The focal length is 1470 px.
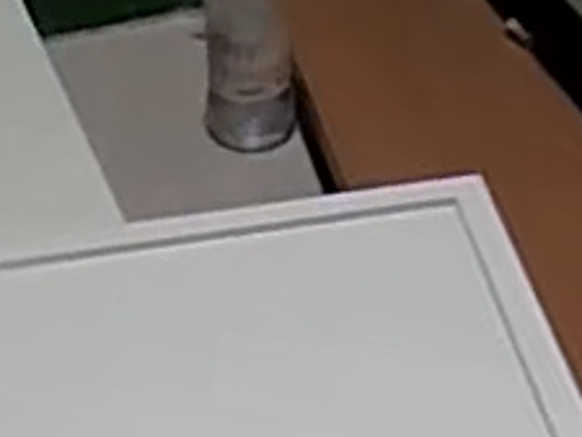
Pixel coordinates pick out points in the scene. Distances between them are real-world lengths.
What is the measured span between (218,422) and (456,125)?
0.857 ft

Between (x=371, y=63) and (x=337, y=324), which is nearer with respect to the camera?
(x=337, y=324)

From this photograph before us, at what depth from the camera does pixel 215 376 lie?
828 mm

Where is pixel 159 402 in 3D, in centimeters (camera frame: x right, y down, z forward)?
(-7.3, 10.2, 81.7)

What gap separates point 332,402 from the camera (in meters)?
0.826

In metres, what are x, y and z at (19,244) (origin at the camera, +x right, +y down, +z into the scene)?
(-0.163, 0.016, 0.878)

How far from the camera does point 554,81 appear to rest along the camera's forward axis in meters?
0.988

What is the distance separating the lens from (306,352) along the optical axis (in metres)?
0.837

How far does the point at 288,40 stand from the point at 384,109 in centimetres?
9.4

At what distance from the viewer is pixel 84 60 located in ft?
3.662

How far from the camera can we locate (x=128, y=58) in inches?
43.84

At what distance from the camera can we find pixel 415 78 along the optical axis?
38.90 inches

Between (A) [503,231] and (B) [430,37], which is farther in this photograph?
(B) [430,37]

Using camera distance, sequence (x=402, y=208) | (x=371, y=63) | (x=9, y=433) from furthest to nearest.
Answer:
(x=371, y=63), (x=402, y=208), (x=9, y=433)

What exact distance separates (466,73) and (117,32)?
0.297m

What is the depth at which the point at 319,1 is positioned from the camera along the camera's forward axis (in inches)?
41.20

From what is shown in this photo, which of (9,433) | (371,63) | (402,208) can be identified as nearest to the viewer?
(9,433)

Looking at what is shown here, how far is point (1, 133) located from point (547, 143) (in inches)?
14.02

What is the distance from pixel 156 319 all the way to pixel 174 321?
0.034 ft

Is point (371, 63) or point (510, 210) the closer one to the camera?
point (510, 210)

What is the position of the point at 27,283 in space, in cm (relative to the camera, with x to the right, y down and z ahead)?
(-15.3, 3.7, 84.6)

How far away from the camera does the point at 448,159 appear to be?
36.23 inches

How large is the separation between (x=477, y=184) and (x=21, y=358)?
0.279 m
